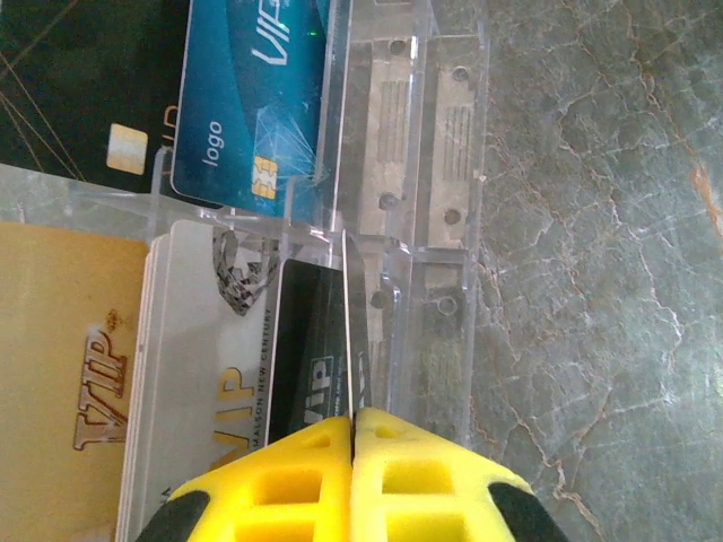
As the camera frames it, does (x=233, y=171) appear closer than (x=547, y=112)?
Yes

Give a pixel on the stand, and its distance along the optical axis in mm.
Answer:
(435,169), 187 mm

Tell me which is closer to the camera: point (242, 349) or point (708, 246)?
point (242, 349)

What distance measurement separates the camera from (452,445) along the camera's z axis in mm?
76

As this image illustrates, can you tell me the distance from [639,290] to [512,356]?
5.4 cm

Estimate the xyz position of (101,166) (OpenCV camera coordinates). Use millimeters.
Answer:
(-61, -25, 105)

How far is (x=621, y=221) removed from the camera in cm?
17.2

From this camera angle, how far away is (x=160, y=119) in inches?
4.49

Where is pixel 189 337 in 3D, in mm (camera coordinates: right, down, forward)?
(-40, 16, 106)

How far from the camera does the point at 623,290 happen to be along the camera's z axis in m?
0.170

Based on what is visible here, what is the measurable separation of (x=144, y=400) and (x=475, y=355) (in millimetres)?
124

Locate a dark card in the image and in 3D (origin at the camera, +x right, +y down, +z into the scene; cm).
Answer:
[299, 339], at (-1.5, 1.9, 12.3)

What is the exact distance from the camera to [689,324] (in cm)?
16.5

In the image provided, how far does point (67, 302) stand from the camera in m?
0.101

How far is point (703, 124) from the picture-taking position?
0.170 metres

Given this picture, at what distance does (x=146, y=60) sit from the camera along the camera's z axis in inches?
4.38

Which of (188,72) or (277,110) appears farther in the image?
(277,110)

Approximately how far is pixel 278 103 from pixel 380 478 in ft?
0.343

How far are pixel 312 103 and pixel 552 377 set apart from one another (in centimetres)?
13.4

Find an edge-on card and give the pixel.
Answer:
[349, 326]
